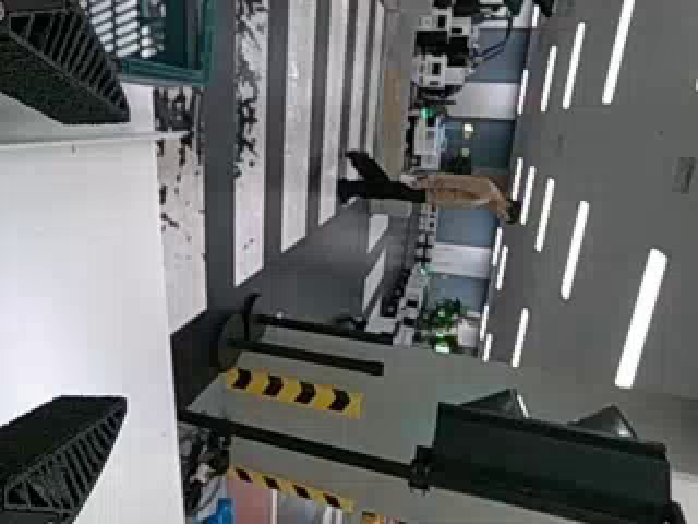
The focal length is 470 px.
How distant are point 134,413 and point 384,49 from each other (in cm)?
626.8

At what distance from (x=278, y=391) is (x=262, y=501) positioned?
3.578 feet

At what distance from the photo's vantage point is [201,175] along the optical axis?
2138 millimetres

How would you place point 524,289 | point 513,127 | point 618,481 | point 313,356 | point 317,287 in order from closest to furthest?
1. point 618,481
2. point 313,356
3. point 317,287
4. point 524,289
5. point 513,127

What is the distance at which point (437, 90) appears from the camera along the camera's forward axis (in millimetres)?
9834

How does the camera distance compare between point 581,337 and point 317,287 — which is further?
point 581,337

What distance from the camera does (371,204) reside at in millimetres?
6762

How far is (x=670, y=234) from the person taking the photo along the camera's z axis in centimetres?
372.9

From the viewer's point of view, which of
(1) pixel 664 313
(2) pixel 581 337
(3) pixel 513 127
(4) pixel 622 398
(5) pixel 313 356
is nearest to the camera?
(5) pixel 313 356

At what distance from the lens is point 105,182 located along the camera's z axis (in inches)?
19.96

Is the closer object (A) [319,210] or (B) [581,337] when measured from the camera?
(A) [319,210]

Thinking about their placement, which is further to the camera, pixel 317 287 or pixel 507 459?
pixel 317 287

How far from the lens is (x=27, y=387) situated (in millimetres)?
437

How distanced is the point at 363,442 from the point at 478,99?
1364.6cm

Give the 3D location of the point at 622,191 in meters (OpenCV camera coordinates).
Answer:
(2.656, -0.694, 4.853)

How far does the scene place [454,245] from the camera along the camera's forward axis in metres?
15.689

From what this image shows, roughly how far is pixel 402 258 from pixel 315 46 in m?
9.566

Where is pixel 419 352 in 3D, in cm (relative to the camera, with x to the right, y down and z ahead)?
(45.0, 58.9, 312.8)

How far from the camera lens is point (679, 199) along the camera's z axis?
11.973 feet

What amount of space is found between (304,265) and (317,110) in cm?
125.9

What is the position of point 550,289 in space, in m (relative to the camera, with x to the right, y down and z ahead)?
(2.948, 0.403, 7.258)

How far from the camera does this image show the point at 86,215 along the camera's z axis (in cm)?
48.4

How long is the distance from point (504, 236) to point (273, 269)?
419.63 inches
